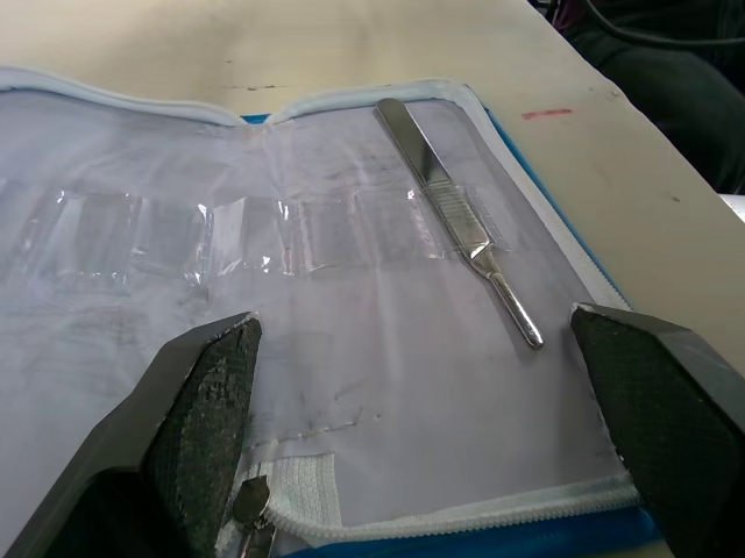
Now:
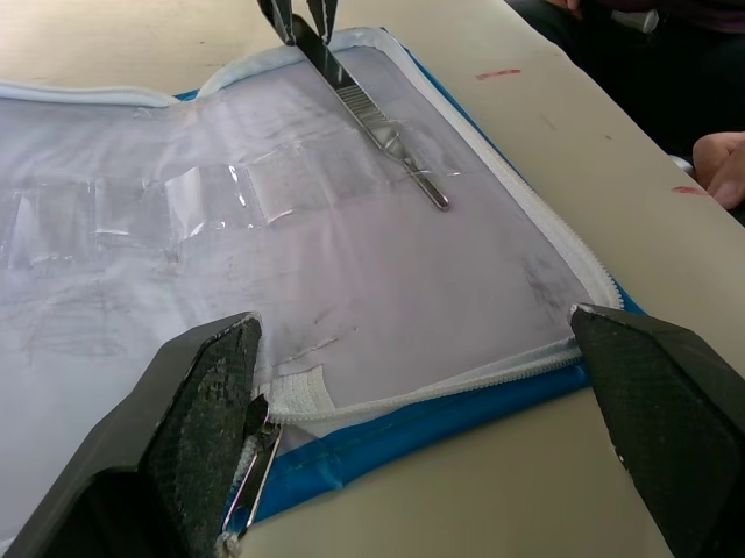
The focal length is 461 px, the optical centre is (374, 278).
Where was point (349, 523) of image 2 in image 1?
out of view
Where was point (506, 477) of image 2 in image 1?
out of view
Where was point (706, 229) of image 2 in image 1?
out of view
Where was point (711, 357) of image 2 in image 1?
on the gripper
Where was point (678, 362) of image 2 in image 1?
on the gripper
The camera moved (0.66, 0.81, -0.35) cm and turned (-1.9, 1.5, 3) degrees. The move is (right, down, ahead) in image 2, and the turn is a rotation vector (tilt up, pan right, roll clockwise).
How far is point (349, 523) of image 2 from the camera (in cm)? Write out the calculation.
Match in image 1: out of view, so can't triangulate
Depth by eye ≈ 7.8 cm
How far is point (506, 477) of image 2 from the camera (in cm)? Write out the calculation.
Match in image 1: out of view, so can't triangulate
Depth by eye ≈ 8.1 cm
